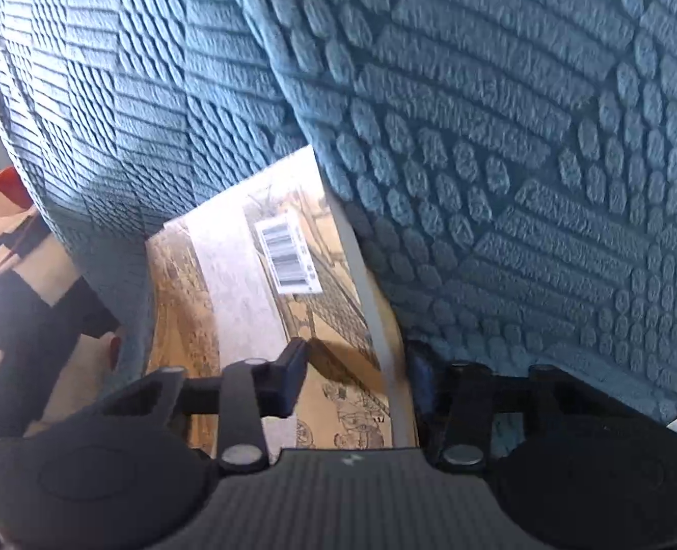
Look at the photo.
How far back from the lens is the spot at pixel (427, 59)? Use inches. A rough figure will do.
4
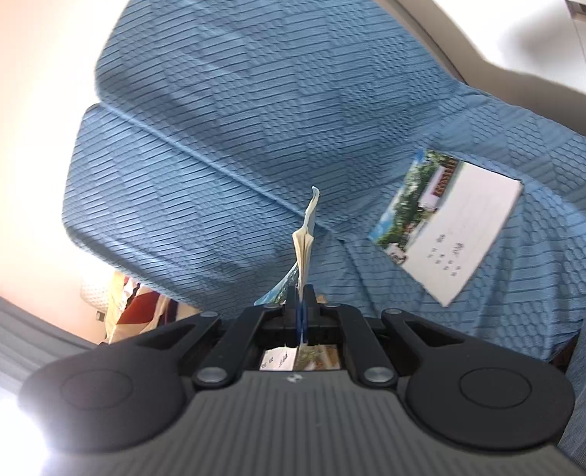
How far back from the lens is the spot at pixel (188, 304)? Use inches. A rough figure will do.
24
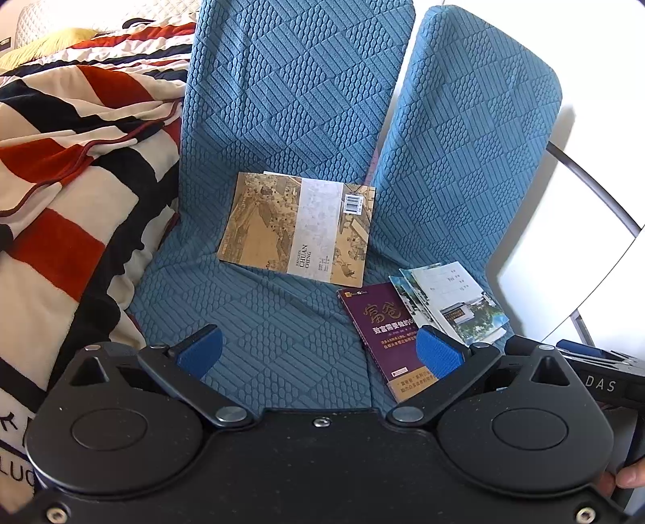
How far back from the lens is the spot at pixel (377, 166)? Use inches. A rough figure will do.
22
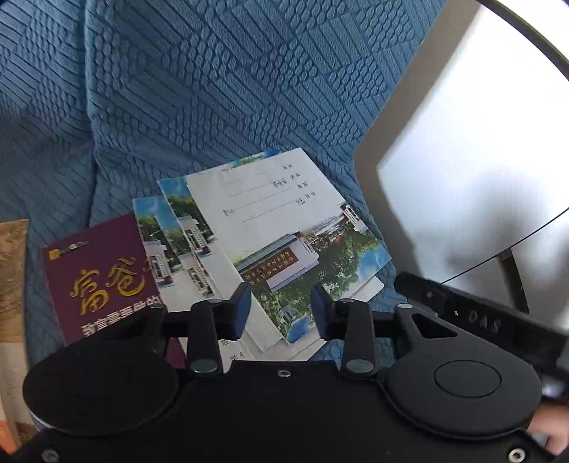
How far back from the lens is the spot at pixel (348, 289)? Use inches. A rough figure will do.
10
